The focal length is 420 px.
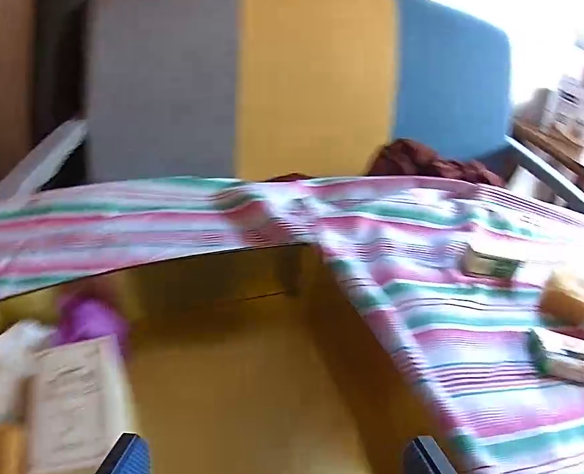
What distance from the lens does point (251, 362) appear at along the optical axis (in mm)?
287

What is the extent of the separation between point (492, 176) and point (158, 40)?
2.545ft

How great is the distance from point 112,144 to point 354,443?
3.009ft

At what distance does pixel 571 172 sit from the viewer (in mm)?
1060

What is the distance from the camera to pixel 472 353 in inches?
12.29

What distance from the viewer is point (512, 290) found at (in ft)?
1.33

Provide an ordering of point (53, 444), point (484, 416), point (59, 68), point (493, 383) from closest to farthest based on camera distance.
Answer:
point (53, 444) < point (484, 416) < point (493, 383) < point (59, 68)

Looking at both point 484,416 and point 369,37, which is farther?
point 369,37

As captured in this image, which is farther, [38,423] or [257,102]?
[257,102]

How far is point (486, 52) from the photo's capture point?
97.0 centimetres

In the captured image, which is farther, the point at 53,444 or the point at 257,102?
the point at 257,102

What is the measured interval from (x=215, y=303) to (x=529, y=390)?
0.27 metres

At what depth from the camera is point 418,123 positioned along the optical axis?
100.2 cm

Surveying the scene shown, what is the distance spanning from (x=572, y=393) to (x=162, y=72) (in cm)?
96.7

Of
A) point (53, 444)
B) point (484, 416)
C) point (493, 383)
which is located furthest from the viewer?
point (493, 383)

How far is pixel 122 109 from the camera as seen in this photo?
2.975 feet

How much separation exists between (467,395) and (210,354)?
7.72 inches

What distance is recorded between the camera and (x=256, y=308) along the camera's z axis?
33.6 centimetres

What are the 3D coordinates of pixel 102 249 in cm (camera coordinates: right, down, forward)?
(-19.6, 0.7, 39.9)

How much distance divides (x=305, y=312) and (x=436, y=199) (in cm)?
29.8

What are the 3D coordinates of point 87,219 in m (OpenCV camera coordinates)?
(-0.237, -0.029, 0.444)

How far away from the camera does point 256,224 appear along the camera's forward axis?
17.38 inches

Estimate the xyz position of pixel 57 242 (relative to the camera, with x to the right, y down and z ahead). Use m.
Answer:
(-0.258, -0.005, 0.409)
